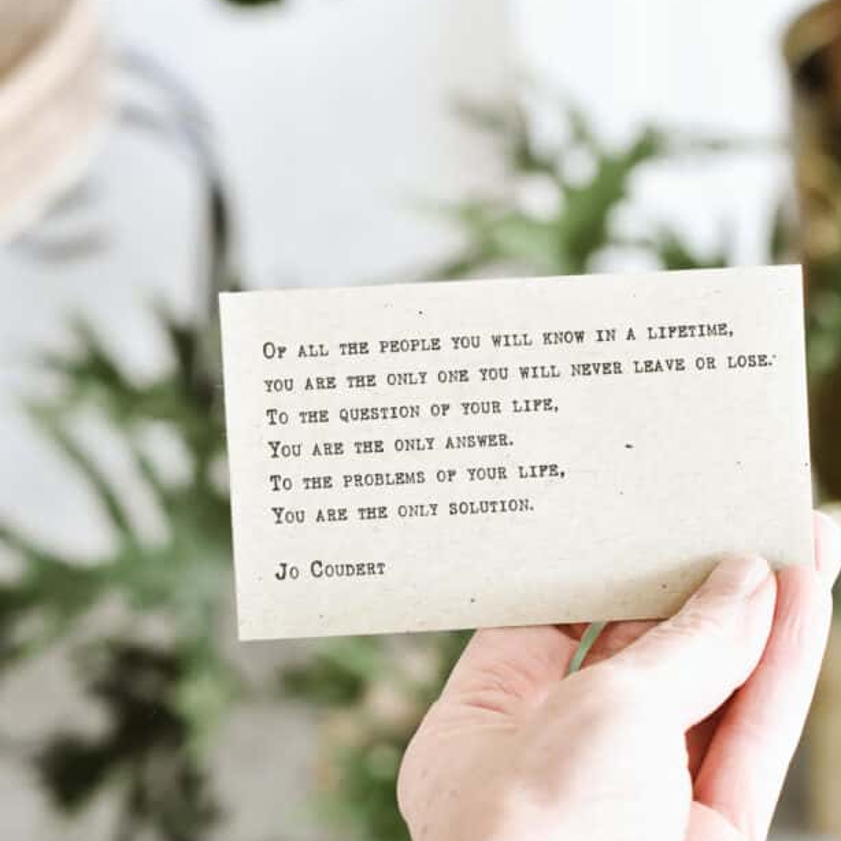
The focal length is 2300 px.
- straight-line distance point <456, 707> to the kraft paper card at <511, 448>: 67 mm
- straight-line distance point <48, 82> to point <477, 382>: 281 mm
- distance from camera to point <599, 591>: 510 mm
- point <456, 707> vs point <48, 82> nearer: point <456, 707>
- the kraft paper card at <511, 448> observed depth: 501 mm
